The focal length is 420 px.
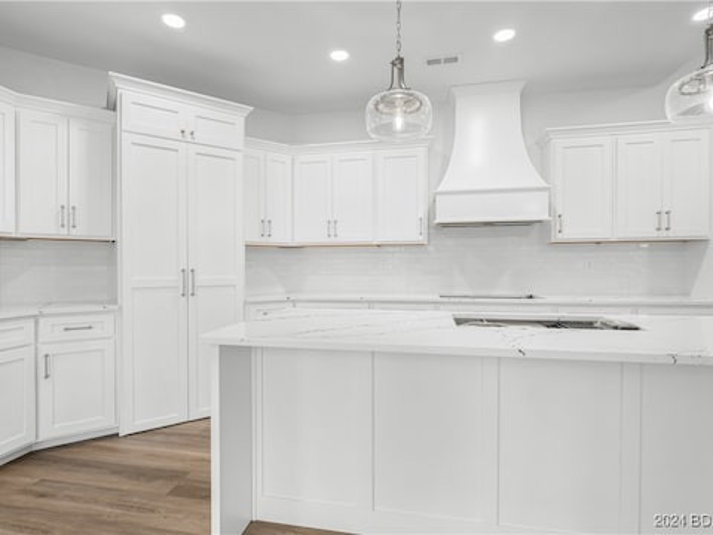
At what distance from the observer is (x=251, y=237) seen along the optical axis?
4117 millimetres

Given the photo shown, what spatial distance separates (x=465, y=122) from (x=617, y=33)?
1.29 meters

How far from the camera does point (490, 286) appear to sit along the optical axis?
423 centimetres

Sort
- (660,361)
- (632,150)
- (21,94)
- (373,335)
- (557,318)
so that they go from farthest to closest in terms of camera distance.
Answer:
(632,150), (21,94), (557,318), (373,335), (660,361)

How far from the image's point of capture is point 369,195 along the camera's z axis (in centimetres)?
419

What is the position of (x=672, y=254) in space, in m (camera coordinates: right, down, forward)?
(2.94, -0.12, 3.91)

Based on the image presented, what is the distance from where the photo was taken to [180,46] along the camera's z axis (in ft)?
10.5

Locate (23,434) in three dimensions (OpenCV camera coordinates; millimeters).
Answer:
(-2103, 1053, 2646)

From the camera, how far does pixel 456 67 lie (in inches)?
139

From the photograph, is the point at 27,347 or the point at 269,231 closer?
the point at 27,347

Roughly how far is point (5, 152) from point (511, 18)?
3.49 m

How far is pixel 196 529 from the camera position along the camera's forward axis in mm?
1920

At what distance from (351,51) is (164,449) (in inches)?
126

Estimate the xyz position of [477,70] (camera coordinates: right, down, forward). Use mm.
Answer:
(1038, -1689, 3602)

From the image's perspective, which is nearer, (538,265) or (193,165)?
(193,165)

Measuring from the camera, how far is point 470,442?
5.70 ft

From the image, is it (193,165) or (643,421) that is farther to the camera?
(193,165)

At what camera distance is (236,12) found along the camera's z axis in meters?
2.78

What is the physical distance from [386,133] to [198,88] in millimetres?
2676

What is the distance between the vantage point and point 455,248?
431cm

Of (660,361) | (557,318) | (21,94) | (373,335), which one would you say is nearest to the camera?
(660,361)

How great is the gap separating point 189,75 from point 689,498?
14.0 feet

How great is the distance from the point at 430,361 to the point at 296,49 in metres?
2.70
